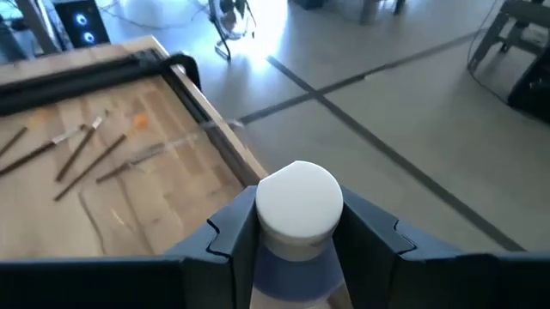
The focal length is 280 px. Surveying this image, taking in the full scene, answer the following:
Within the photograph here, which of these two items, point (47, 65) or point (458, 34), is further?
point (458, 34)

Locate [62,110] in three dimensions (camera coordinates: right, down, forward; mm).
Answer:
(-360, -71, 472)

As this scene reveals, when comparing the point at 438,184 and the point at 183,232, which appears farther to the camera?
the point at 438,184

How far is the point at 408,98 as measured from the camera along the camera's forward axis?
202.0 centimetres

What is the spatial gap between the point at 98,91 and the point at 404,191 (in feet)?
4.621

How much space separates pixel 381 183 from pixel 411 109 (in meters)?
0.759

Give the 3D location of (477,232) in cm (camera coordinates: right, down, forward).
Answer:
(96.7, 38.0, 130.0)

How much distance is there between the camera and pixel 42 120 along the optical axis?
0.451 metres

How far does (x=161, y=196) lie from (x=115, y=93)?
0.876ft

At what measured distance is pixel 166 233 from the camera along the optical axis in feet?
1.075

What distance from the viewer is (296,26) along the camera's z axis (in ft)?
9.147

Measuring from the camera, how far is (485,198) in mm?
1437

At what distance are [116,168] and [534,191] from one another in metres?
1.973

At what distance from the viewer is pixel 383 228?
7.0cm

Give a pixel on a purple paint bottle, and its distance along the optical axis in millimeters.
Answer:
(296, 257), 92 millimeters

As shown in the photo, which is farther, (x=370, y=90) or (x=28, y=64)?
(x=370, y=90)

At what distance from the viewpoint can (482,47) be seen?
2.223m

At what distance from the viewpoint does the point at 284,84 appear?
2.060 m
